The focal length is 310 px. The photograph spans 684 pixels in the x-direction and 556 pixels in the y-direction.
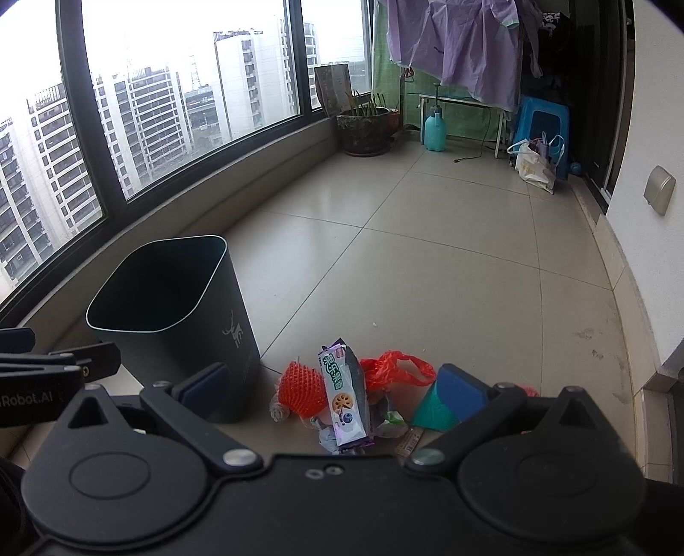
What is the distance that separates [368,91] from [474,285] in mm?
1799

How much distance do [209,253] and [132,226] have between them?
1.448ft

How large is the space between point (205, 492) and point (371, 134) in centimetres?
183.2

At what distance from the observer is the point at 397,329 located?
709mm

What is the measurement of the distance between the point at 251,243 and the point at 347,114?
1.205 meters

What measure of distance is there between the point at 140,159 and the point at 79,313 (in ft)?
1.674

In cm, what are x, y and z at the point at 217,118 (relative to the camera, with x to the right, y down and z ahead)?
(-46.8, -72.6, 100.6)

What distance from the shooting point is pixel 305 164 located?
142.7 cm

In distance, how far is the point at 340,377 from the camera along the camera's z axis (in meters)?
0.465

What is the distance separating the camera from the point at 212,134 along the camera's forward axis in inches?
39.80

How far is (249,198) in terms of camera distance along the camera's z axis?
114.2cm

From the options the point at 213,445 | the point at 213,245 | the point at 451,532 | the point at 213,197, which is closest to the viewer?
the point at 451,532

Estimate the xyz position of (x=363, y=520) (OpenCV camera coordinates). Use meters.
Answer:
(0.004, 0.037, 0.043)

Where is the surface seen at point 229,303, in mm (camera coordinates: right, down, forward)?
(-161, 1, 449)

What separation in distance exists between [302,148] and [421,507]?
1549mm

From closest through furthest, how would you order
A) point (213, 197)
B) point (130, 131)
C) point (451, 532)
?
1. point (451, 532)
2. point (130, 131)
3. point (213, 197)

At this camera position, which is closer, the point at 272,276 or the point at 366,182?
the point at 272,276

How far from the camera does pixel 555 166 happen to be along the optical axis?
1176mm

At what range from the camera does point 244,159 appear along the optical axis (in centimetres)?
106.5

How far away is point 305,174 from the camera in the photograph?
1.404 meters

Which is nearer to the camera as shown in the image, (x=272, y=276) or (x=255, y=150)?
(x=272, y=276)

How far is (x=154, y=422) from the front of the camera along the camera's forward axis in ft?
0.246
